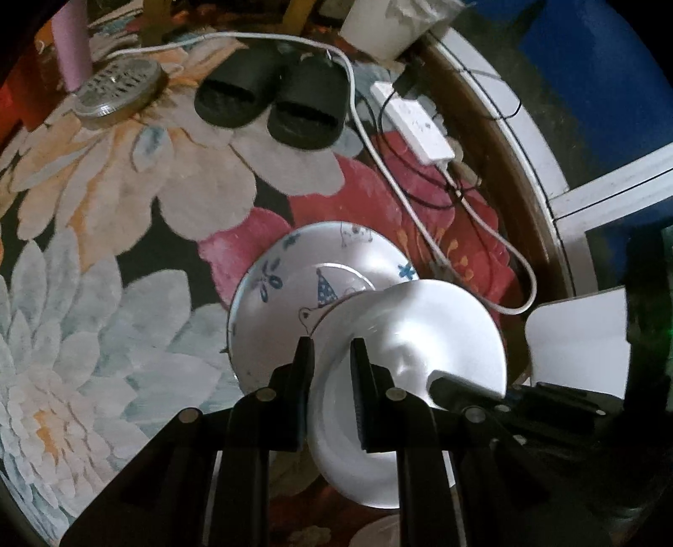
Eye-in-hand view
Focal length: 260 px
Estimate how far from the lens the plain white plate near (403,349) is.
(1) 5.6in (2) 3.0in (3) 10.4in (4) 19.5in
(1)
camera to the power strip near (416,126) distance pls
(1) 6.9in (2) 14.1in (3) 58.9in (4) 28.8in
(2)
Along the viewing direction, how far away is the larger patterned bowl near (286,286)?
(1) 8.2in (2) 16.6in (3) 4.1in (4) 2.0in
(1)
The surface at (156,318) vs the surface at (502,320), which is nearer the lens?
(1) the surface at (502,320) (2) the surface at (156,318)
(2)
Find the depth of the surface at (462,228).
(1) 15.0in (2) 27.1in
(1)
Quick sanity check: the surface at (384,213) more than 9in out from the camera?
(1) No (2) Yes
(2)
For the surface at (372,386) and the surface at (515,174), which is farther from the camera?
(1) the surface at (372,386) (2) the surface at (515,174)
(2)
